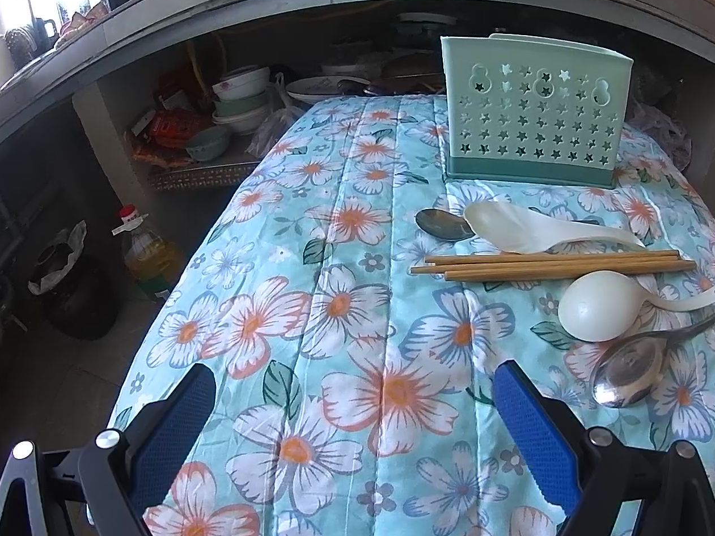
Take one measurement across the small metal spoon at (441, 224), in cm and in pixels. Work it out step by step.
Real size: about 4.9 cm
Endpoints: (416, 214), (471, 237)
Apparent size = sqrt((471 - 416)^2 + (237 - 214)^2) = 60 px
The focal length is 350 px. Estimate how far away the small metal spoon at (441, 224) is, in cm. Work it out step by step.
Distance from the camera = focal length * real size / apparent size = 350 * 4.9 / 60 = 28.6 cm
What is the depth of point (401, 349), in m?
0.192
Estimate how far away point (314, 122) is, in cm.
45.1
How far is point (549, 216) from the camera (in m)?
0.264
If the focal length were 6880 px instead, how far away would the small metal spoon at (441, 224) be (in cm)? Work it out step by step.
Distance from the camera = focal length * real size / apparent size = 6880 * 4.9 / 60 = 561.9 cm
